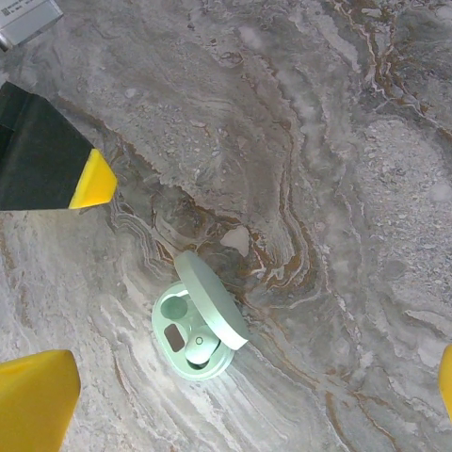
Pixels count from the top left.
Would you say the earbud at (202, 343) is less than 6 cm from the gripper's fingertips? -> No
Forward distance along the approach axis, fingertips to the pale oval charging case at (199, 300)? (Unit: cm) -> Still 7.5 cm.
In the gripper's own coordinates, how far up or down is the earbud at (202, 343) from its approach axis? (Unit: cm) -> The up/down offset of the earbud at (202, 343) from the tool axis, in the tool frame, is 6.9 cm down.
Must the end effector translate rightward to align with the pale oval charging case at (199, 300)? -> No
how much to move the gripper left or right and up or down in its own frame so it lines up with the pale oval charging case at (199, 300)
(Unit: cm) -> It's 2.8 cm to the left and 3.5 cm down.
